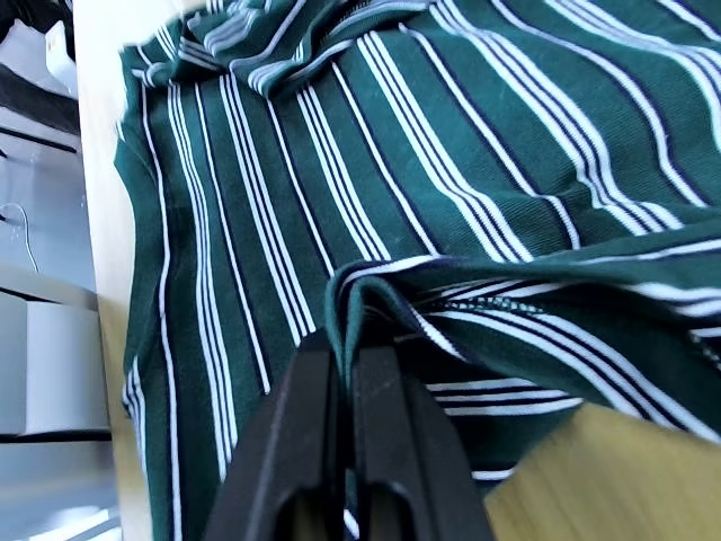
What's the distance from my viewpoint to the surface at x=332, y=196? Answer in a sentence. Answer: Its depth is about 0.143 metres.
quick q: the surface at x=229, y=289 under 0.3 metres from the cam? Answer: Yes
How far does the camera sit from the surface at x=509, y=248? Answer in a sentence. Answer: It's about 0.106 metres away.
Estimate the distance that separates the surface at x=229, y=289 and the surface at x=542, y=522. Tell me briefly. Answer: approx 0.135 metres
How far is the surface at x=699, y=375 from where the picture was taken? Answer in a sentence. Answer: It's roughly 0.081 metres from the lens.
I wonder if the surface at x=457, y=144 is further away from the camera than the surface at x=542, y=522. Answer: Yes
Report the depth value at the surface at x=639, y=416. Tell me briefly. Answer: Maybe 0.087 metres.
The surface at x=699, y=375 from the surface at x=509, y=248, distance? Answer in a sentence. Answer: I get 0.055 metres.
